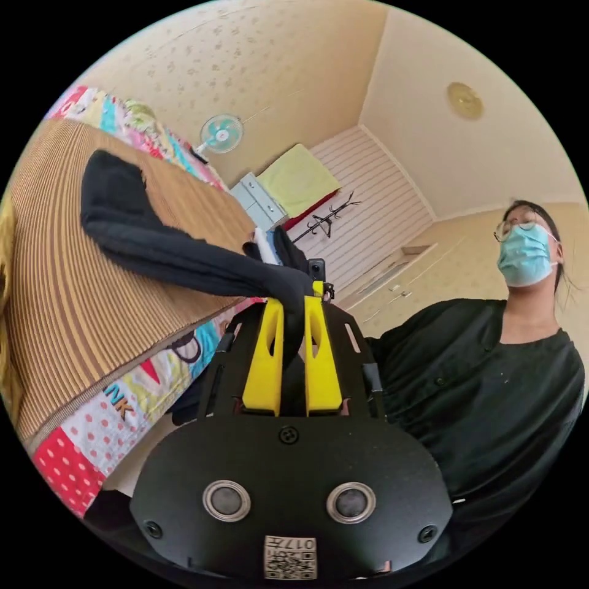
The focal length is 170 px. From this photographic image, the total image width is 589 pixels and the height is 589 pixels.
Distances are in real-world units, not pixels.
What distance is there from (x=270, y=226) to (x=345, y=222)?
1.33m

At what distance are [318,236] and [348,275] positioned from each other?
2.957ft

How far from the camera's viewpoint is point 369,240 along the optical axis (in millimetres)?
2860

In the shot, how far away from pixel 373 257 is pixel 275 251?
2431 millimetres

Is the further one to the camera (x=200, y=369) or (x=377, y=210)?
(x=377, y=210)

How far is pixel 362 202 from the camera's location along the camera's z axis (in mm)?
2666

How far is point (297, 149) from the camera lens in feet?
7.14

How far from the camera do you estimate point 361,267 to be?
303.2cm

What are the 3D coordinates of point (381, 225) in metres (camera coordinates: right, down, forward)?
(1.490, -1.358, 2.745)

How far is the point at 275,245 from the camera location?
109.0cm

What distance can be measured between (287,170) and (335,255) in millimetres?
1691

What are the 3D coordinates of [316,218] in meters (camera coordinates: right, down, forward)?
(0.306, -1.430, 2.788)

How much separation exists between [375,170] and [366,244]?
1448 mm

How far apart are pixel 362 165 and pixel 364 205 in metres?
0.79

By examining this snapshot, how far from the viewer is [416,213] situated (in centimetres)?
260.2

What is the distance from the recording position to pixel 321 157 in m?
2.49

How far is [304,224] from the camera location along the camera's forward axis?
2881mm

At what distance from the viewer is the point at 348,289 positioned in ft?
10.27

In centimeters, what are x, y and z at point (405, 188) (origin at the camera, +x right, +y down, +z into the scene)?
(203.2, -212.5, 249.6)
